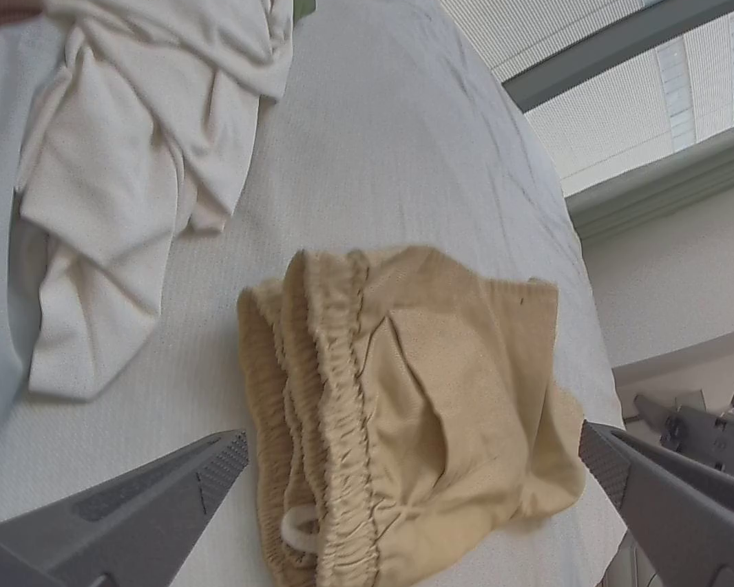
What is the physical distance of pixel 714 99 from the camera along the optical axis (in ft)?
3.379

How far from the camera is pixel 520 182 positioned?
728 millimetres

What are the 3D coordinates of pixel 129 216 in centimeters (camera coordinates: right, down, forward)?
(-9.0, -2.7, 12.0)

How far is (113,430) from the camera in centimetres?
12.0

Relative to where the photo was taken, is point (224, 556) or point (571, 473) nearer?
point (224, 556)

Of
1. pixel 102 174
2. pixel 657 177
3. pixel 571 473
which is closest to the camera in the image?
pixel 102 174

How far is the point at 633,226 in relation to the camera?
1.680 metres

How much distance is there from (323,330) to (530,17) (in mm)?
1455

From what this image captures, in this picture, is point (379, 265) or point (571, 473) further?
point (571, 473)

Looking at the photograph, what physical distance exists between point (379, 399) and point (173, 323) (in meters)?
0.105

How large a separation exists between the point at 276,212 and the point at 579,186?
1.930 m

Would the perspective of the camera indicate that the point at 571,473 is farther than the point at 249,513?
Yes

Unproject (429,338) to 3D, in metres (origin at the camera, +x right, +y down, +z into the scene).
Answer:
(0.042, 0.031, 0.243)

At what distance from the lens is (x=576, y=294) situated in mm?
852

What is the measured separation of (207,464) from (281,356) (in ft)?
0.219

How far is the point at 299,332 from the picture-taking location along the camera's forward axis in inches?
5.64

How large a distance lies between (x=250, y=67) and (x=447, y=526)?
29.8 cm

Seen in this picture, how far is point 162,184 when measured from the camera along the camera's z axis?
0.134m

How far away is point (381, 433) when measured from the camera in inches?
6.83

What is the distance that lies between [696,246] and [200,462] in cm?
228.5

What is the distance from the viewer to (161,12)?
0.411 ft

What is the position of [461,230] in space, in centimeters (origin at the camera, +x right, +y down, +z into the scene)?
(10.8, -7.1, 39.4)

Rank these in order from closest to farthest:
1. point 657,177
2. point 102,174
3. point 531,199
point 102,174 → point 531,199 → point 657,177
